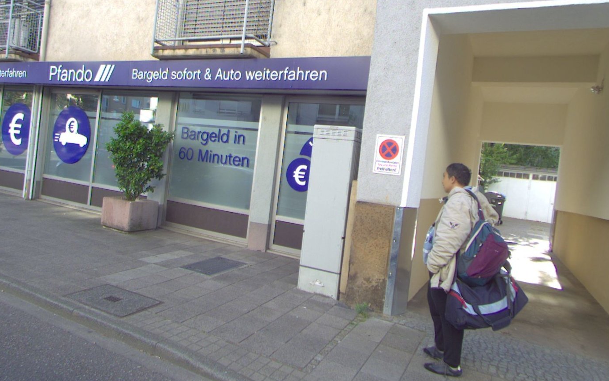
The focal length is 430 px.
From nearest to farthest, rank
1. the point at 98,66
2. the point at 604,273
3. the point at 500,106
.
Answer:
the point at 604,273 < the point at 98,66 < the point at 500,106

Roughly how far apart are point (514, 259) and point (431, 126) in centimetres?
216

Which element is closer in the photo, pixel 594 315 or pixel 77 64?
pixel 594 315

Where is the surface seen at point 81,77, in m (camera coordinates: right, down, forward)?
(-4.27, -2.08, 8.00)

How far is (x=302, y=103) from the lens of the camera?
6.77 m

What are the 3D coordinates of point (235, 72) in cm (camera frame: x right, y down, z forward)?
(-107, -175, 661)

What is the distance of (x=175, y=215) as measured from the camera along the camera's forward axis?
7727 mm

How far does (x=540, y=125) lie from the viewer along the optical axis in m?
13.3

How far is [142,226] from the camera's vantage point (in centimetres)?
719

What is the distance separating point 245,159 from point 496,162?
23.5 metres

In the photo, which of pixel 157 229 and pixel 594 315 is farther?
pixel 157 229

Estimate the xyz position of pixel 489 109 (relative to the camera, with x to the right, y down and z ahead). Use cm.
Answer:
(571, -242, 1386)

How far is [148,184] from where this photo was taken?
7.62 meters

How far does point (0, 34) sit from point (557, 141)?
14731mm

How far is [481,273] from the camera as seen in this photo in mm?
3143

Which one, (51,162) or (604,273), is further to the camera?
(51,162)

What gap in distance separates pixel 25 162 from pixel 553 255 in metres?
13.8

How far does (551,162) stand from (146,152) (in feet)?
115

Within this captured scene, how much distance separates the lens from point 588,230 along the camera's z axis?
8490 mm

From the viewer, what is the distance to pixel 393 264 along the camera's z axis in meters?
4.63

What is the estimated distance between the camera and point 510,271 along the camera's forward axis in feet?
10.8

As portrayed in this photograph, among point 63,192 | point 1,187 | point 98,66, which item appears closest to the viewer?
point 98,66

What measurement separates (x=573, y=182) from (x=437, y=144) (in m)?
6.34
